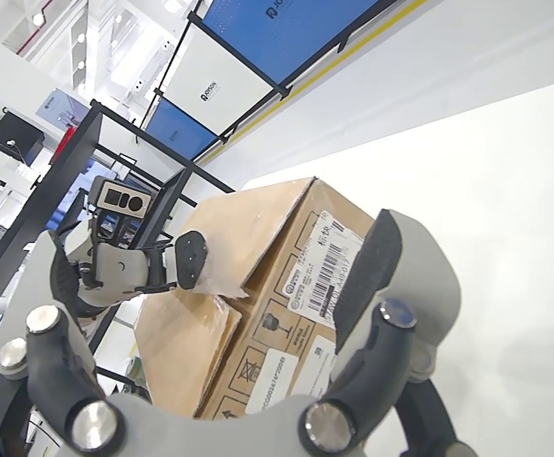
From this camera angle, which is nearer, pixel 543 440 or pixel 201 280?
pixel 543 440

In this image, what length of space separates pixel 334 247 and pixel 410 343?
20.0 cm

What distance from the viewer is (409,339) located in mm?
75

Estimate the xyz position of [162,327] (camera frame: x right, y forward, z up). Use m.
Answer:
(-0.134, 0.361, -0.117)

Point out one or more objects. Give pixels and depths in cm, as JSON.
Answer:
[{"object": "printed label", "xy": [323, 272], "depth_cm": 27.0}]

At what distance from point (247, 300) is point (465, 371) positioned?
173 mm

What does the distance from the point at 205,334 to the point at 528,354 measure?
0.229 meters

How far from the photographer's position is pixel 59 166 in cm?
77.3

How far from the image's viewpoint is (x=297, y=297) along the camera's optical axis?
25.9 centimetres

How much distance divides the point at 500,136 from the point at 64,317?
39.1 centimetres

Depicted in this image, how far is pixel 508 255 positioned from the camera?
0.905ft

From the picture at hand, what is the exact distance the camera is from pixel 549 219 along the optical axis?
26.3 centimetres

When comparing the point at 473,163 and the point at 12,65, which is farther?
the point at 12,65

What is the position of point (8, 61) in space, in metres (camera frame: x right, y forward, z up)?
(-2.877, 2.751, 1.765)

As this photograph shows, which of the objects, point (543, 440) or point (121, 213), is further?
point (121, 213)

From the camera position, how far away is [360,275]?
0.316ft

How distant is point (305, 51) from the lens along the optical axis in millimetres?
2627

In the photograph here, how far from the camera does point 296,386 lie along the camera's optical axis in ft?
0.862
